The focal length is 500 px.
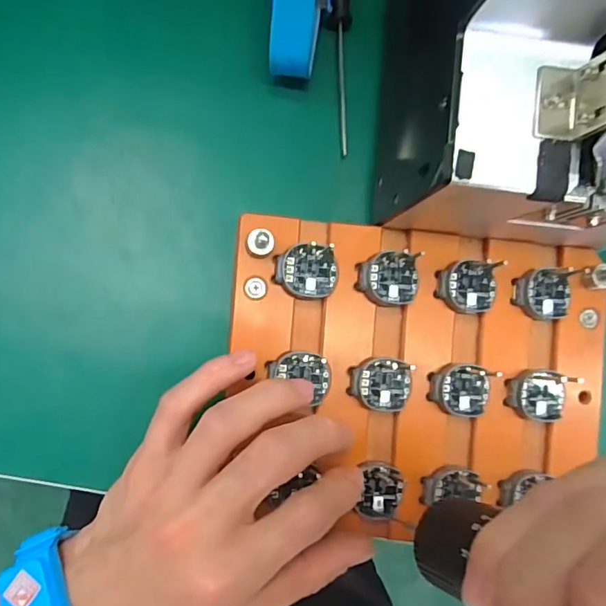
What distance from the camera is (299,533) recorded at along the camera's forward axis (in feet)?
0.59

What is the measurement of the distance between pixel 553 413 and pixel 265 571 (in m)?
0.16

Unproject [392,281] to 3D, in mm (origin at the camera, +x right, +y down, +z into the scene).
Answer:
(41, -9, 243)

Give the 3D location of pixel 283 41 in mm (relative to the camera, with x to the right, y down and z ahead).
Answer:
(-10, -114, 236)

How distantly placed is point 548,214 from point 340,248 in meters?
0.09

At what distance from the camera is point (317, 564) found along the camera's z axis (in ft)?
0.68

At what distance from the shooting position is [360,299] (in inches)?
9.53

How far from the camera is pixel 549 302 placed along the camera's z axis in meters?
0.26

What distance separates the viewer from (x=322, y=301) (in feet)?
0.78

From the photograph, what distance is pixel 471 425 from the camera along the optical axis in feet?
0.82

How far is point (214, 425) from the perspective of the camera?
17.5 centimetres

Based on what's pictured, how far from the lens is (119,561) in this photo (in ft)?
0.61

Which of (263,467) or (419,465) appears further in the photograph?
(419,465)

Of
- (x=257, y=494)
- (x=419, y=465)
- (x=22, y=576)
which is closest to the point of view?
(x=257, y=494)

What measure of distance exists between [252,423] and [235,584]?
0.06m

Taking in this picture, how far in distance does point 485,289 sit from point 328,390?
9.0 cm

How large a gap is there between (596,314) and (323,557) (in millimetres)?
181

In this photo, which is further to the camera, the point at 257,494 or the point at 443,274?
the point at 443,274

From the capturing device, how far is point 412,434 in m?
0.24

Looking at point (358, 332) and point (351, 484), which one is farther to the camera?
point (358, 332)

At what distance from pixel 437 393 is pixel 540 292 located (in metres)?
0.07

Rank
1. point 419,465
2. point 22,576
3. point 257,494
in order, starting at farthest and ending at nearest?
point 419,465, point 22,576, point 257,494

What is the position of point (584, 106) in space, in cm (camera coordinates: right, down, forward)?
(9.7, -6.7, 19.6)
